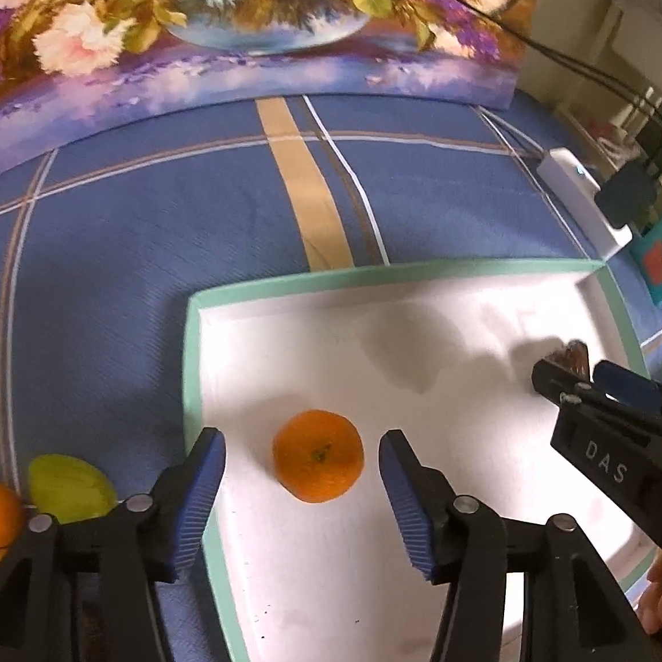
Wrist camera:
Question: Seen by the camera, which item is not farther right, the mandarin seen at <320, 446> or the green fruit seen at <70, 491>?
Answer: The green fruit.

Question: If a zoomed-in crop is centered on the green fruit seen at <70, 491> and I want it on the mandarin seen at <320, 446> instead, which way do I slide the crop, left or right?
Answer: Right.

